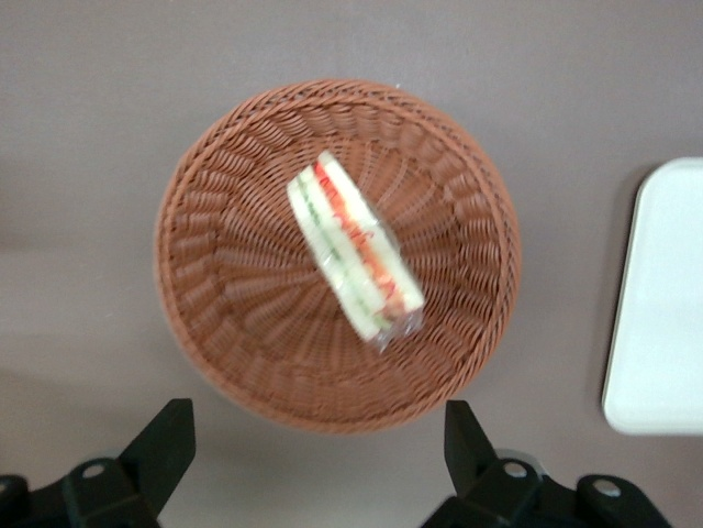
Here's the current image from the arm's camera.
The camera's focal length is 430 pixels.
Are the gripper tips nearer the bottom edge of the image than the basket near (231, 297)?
yes
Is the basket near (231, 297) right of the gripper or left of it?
left
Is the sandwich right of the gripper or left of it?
right
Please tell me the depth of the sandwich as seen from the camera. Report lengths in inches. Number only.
11.5
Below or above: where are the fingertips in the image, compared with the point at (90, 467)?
above
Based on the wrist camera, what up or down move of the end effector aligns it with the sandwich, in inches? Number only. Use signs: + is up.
+1.8
